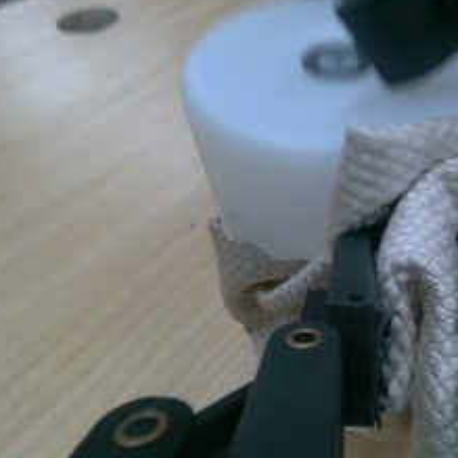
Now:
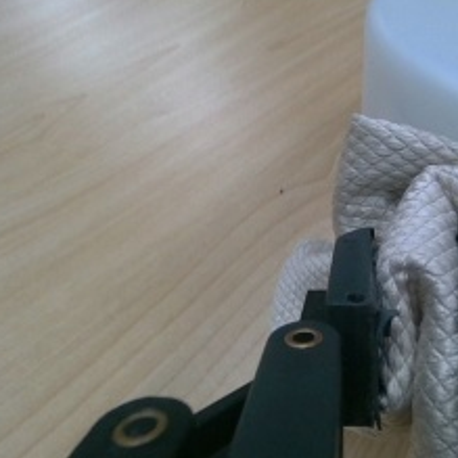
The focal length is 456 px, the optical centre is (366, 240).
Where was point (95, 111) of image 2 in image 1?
[12, 160]
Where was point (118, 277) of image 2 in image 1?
[21, 321]
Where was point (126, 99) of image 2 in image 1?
[45, 146]
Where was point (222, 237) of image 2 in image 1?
[129, 275]
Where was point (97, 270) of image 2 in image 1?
[0, 317]
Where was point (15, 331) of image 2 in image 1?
out of view
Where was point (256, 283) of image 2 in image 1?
[159, 318]
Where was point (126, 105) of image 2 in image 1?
[44, 152]
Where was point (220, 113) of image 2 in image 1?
[137, 155]
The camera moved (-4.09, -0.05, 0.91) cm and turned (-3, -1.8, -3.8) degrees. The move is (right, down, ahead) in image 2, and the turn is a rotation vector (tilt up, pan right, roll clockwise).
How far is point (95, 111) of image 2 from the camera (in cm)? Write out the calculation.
Same point in image 1: (12, 160)
Lens distortion: small
Without the rotation = (12, 160) rotated by (3, 1.8, 3.8) degrees = (37, 115)
Shift in x = 37 − 95 = -58 px
Pixels from centre = 37 − 366 = -329 px
Depth = (focal length × move right − pixels from centre × move ahead) / shift = (456 × (-4.09) − (-329) × 0.91) / (-58) = (-1865.04 − (-299.39)) / (-58) = -1565.65 / (-58) = 27.0 cm
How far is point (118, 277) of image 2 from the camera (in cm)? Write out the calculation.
Same point in image 1: (21, 321)
Lens distortion: small
Without the rotation = (21, 321) rotated by (3, 1.8, 3.8) degrees = (41, 273)
Shift in x = 41 − 118 = -77 px
Pixels from centre = 41 − 366 = -325 px
Depth = (focal length × move right − pixels from centre × move ahead) / shift = (456 × (-4.09) − (-325) × 0.91) / (-77) = (-1865.04 − (-295.75)) / (-77) = -1569.29 / (-77) = 20.4 cm
